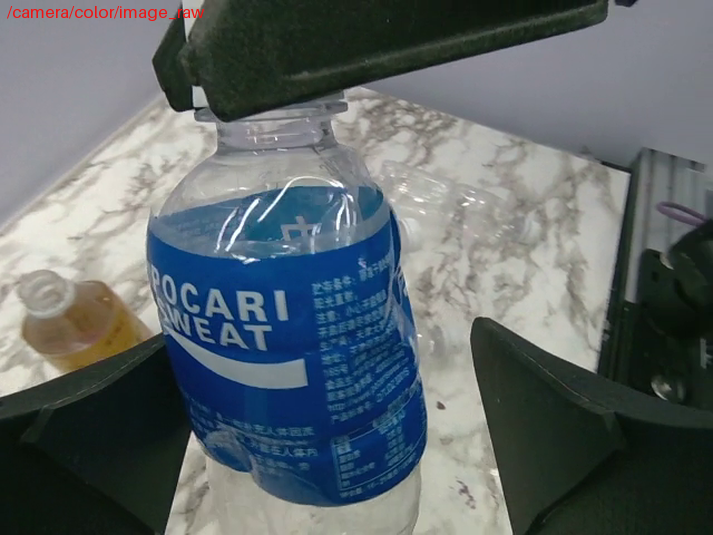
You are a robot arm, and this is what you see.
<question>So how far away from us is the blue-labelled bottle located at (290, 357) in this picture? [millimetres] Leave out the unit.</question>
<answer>84</answer>
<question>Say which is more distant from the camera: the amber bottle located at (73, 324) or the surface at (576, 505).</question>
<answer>amber bottle located at (73, 324)</answer>
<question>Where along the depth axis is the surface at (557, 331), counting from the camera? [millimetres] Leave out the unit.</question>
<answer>493</answer>
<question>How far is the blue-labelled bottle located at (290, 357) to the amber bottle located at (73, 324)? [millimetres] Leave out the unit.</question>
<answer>296</answer>
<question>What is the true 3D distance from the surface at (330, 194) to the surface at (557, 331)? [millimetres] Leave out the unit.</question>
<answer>475</answer>
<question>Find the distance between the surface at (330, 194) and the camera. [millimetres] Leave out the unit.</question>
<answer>85</answer>
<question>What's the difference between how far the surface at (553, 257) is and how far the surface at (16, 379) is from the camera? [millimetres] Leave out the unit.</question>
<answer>117</answer>
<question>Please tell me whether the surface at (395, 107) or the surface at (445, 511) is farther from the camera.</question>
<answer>surface at (395, 107)</answer>
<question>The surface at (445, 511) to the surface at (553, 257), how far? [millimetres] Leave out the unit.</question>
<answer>333</answer>
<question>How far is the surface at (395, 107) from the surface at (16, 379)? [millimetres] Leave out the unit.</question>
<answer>616</answer>
